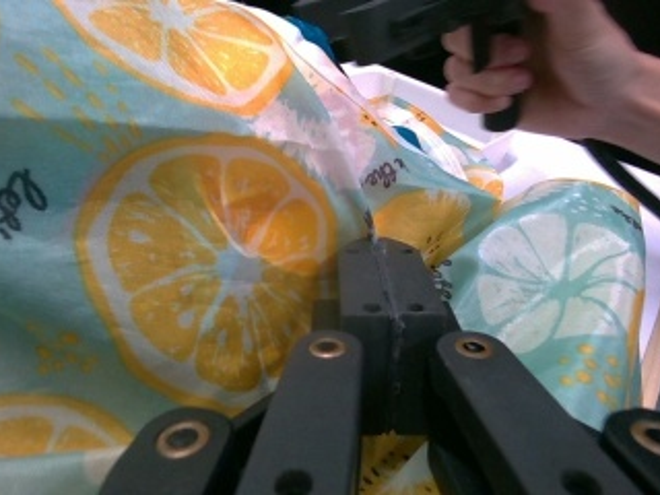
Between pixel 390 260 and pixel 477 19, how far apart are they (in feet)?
0.570

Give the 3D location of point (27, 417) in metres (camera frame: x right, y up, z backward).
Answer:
(-0.053, -0.030, -0.078)

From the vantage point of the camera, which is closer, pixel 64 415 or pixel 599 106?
pixel 64 415

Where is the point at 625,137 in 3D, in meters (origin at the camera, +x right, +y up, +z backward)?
(0.181, 0.067, -0.270)

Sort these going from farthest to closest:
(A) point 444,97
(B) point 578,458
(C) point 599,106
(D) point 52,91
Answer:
(A) point 444,97, (C) point 599,106, (D) point 52,91, (B) point 578,458

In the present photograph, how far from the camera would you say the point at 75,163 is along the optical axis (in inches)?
3.06

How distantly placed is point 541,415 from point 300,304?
0.059m

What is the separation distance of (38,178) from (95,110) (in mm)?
15

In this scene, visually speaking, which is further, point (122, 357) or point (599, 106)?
point (599, 106)

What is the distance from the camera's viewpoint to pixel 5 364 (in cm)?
7.8

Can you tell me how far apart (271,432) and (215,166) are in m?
0.053

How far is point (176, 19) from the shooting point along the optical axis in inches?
3.42

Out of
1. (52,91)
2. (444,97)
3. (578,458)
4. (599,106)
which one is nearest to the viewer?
(578,458)

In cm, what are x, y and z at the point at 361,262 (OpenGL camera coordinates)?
(0.7, -0.4, -10.2)

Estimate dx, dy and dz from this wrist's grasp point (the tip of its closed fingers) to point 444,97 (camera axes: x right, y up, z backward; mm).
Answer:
(133, 176, -430)

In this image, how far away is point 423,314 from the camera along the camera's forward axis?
0.082 m

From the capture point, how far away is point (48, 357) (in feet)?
0.268

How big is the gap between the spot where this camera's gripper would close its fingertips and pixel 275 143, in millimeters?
28

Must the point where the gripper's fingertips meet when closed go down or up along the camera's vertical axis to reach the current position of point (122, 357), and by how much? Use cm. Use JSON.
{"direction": "down", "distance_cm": 2.6}

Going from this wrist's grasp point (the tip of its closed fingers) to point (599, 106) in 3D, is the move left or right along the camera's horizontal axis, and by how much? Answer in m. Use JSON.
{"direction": "right", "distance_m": 0.152}

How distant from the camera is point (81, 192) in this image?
0.079 meters

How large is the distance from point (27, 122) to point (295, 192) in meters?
0.050

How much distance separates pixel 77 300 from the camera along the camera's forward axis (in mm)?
82

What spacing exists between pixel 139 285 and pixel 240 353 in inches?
0.97

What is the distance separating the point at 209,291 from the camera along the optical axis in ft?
0.297

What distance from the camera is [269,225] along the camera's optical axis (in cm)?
9.7

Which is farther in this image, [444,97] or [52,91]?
[444,97]
